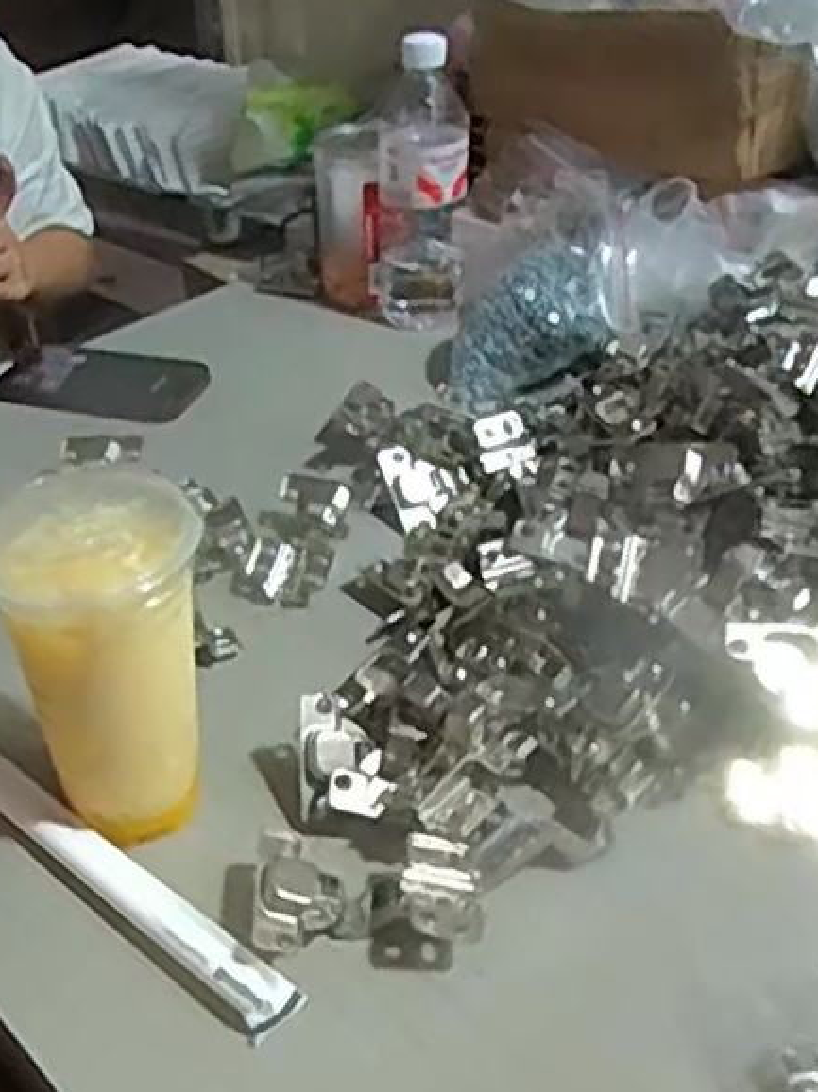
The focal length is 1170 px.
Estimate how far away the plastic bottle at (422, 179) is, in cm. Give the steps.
Edges: (428, 30), (416, 329)
True size ≈ 23.9 cm
Size in the image = √((428 - 416)² + (329 - 30)²) = 299 px
Depth = focal length × true size / size in the image = 1170 × 23.9 / 299 = 93.5 cm
